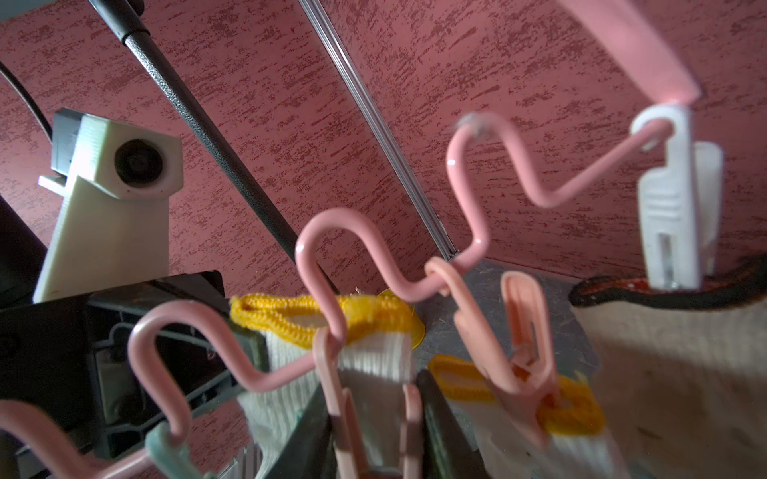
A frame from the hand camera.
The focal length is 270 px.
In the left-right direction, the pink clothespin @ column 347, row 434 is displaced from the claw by 0.4in left.
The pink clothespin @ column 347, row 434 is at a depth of 3.0in.
